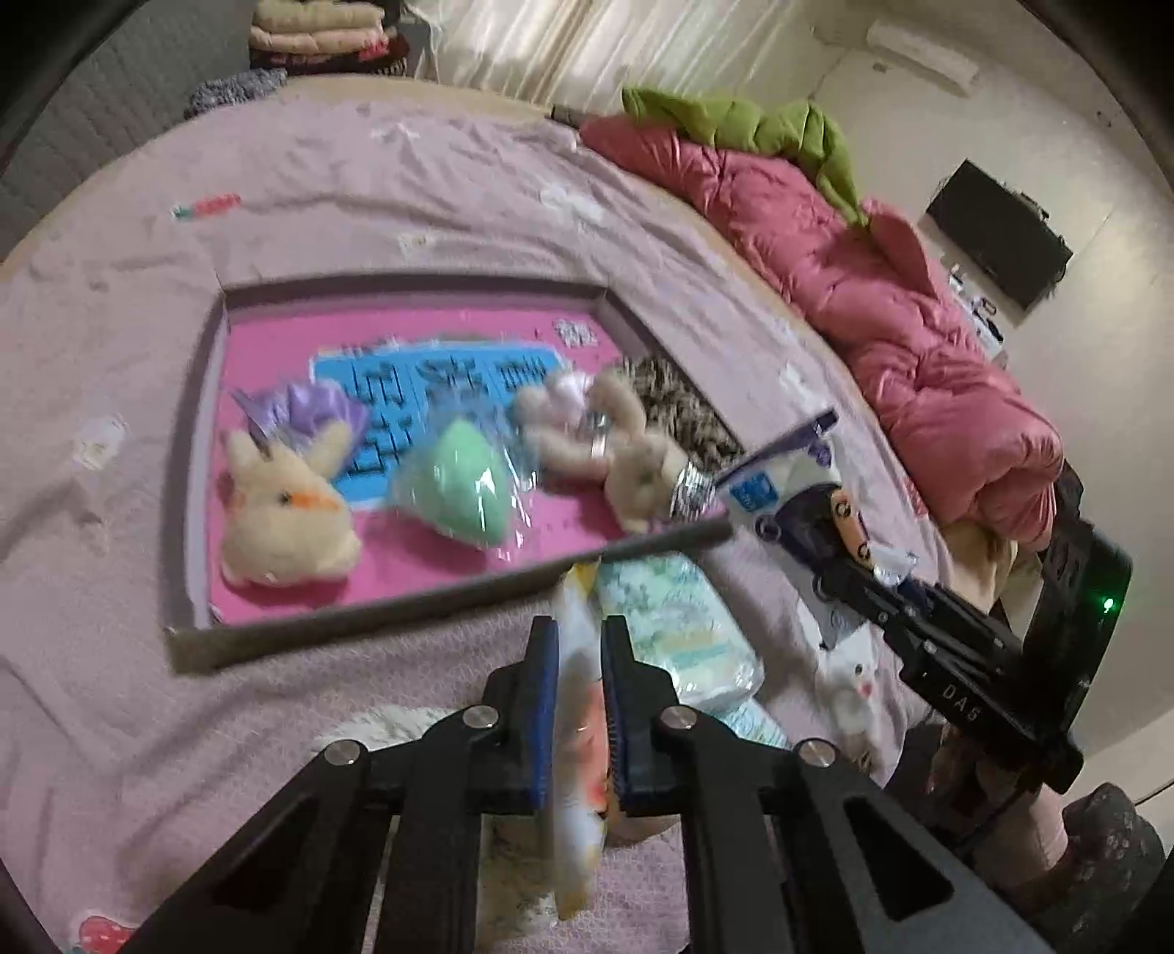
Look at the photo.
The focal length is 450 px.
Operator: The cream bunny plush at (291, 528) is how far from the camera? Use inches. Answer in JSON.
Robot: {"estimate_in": 5.3}
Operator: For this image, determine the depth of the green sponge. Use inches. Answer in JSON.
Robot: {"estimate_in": 6.7}
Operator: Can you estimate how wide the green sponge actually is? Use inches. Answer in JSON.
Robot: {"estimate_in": 1.9}
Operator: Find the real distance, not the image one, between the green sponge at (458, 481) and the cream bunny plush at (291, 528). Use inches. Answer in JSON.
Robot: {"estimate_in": 2.6}
